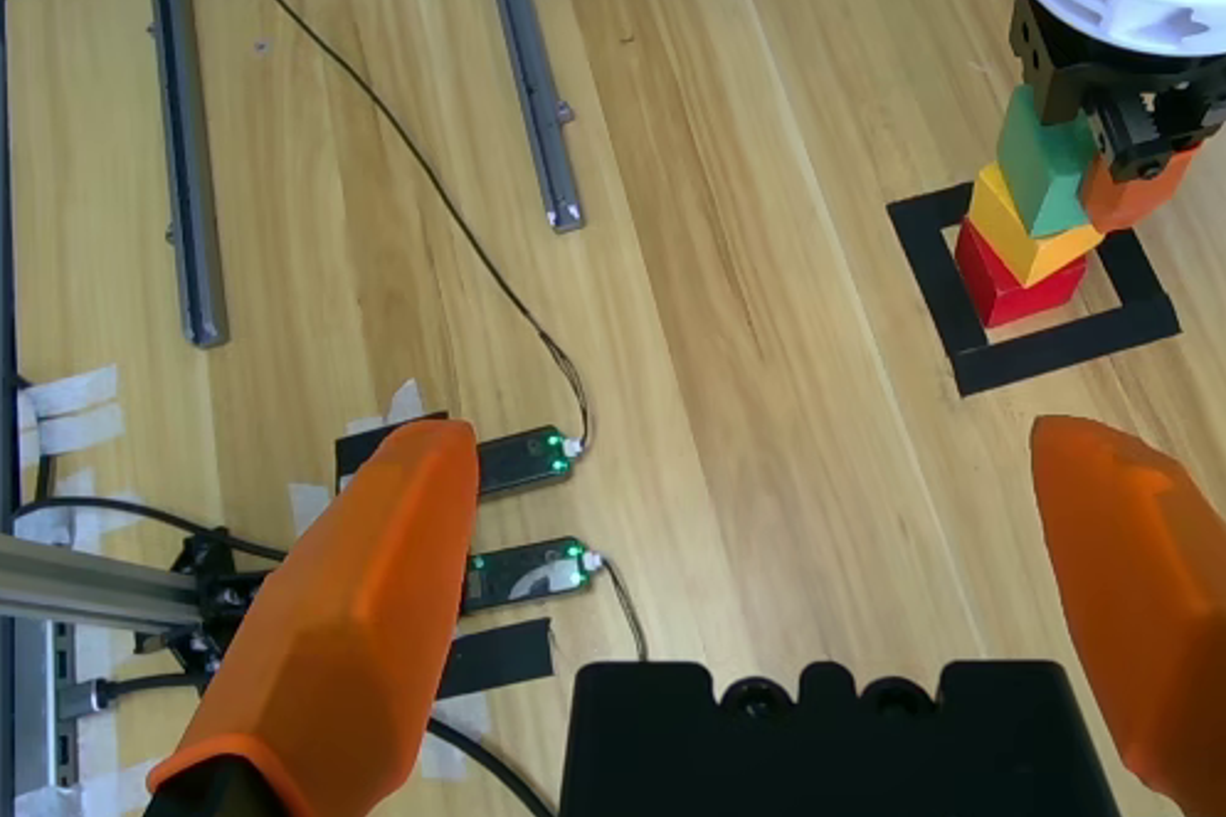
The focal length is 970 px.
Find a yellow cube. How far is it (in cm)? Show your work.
Location: (1027, 255)
Endpoints: (972, 200), (1069, 263)
Apparent size = √((1069 − 972)² + (263 − 200)²) = 116 px
Actual size ≈ 4.6 cm
Depth = focal length × actual size ÷ apparent size = 970 × 4.6 ÷ 116 = 38.5 cm
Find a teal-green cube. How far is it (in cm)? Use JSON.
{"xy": [1044, 161], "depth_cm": 32.5}
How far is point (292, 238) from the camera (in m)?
0.49
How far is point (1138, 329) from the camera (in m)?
0.43
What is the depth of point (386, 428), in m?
0.46
